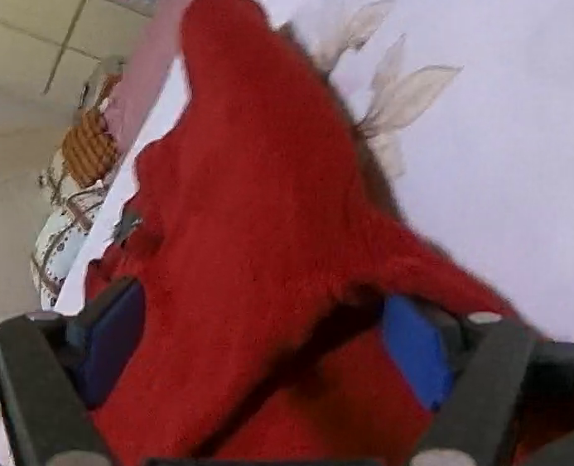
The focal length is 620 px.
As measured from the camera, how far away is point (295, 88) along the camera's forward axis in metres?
0.190

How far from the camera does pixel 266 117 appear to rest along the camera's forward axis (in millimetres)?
180

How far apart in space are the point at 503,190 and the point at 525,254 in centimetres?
2.0

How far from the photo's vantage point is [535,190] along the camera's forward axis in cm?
13.4

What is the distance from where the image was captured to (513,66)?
0.501 feet

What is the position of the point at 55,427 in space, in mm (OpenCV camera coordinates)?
(-26, 23, 66)

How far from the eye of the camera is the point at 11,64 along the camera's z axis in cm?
246.6

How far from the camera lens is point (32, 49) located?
2442mm

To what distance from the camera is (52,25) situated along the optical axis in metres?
2.400

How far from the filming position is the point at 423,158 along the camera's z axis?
0.175m

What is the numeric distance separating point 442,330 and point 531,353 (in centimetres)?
1.6

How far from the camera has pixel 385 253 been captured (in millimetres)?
140

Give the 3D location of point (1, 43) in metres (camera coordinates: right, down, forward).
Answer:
(-1.237, -0.792, 2.386)

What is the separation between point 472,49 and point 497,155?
3.8cm

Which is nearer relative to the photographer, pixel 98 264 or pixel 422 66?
pixel 422 66

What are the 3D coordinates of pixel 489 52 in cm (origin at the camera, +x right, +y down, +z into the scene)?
(5.7, -4.9, 16.2)

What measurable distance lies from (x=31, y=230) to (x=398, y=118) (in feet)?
6.477

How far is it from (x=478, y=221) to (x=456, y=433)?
9.0 centimetres

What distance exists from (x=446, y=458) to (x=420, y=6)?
16.9cm
